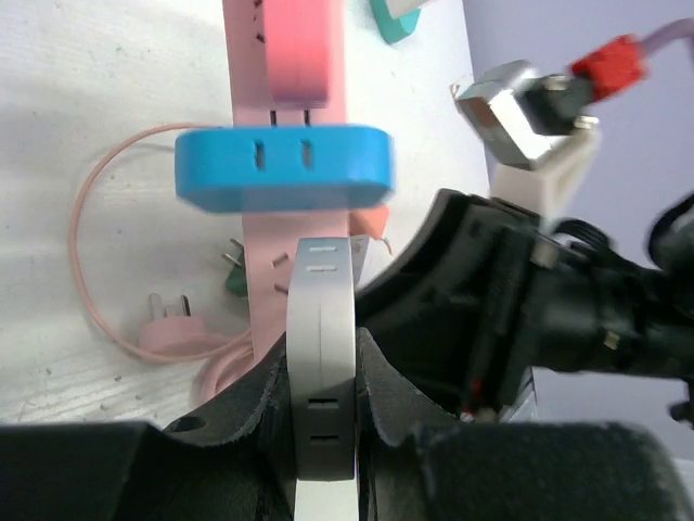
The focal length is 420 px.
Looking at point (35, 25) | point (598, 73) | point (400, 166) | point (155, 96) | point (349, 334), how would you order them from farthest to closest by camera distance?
point (400, 166)
point (155, 96)
point (35, 25)
point (598, 73)
point (349, 334)

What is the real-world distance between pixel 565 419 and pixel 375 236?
577mm

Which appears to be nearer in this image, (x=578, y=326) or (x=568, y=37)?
(x=578, y=326)

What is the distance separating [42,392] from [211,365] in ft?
0.300

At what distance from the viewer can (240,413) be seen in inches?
3.12

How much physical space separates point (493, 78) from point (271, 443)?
167 millimetres

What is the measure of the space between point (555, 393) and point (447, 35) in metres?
0.619

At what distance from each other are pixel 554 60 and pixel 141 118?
666mm

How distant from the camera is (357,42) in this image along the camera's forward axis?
1.437 ft

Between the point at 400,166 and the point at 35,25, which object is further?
the point at 400,166

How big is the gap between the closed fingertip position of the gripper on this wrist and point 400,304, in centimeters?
4.8

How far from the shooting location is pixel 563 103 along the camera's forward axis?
168 millimetres

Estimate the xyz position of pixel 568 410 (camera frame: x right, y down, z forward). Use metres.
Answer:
(0.374, 0.255, 0.729)

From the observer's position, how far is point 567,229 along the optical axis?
0.197 metres

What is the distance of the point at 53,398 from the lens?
20.4cm

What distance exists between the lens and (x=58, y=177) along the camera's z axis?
0.702 ft

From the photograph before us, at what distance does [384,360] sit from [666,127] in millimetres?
698

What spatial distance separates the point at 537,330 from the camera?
179 mm

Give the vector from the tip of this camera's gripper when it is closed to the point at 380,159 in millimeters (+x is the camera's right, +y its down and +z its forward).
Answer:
(16, -55, -24)

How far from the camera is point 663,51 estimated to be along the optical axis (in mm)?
595

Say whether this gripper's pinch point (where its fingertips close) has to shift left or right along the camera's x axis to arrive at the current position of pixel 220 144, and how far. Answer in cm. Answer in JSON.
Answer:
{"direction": "left", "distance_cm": 3.0}

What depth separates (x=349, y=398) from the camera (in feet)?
0.336

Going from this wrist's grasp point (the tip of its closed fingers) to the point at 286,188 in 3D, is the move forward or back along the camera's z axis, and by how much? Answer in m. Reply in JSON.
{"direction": "back", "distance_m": 0.024}

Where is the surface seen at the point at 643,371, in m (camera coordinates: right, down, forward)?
(0.141, 0.052, 0.203)

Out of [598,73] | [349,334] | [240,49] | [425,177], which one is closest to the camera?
[349,334]

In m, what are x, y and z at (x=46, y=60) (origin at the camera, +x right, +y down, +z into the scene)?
(-0.158, -0.105, 0.215)

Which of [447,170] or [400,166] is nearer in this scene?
[400,166]
